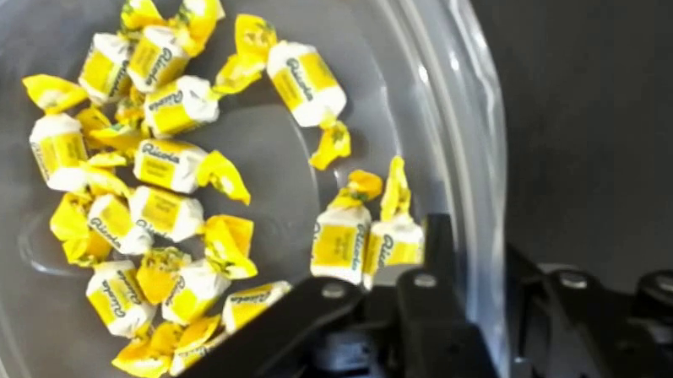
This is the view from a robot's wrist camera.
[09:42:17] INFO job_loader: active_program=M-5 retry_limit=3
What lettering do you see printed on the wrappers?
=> The word "Ricola".
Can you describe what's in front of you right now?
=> I'm looking down into a clear, rounded container holding a lot of wrapped candies in white and yellow wrappers, most of them heaped on the left. Black gripper parts reach in from the bottom, and the surface outside the container is dark.
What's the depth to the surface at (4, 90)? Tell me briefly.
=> Roughly 22 cm.
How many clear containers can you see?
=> Just one.
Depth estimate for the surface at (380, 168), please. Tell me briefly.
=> Maybe 21 cm.
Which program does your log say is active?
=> The log lists M-5 as the active program.
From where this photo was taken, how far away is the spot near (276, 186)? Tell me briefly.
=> I'd estimate 22 cm.
